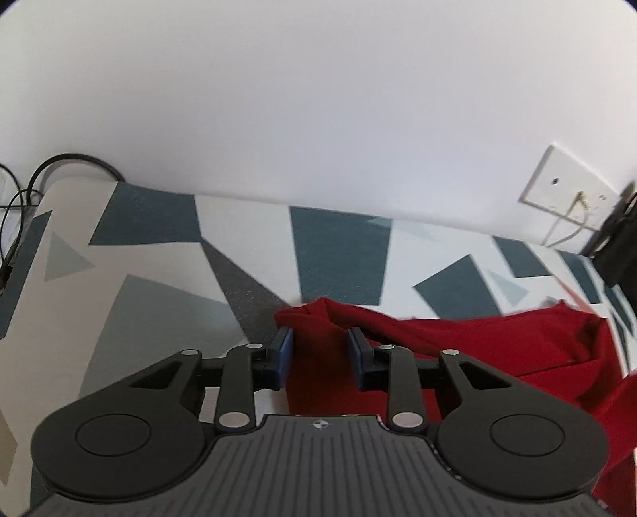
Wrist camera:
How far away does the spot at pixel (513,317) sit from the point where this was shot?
0.232 m from the camera.

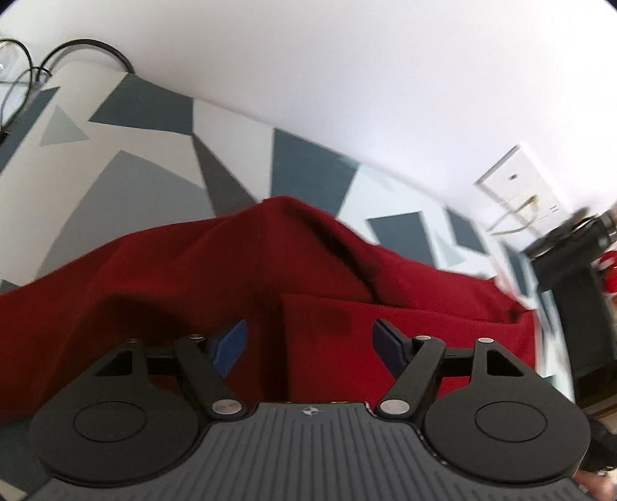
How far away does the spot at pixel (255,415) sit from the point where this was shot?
0.057 m from the camera.

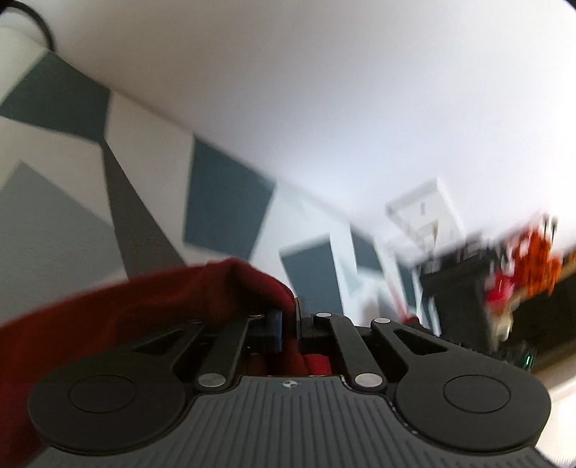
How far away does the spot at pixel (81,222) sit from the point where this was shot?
0.123 m from the camera.

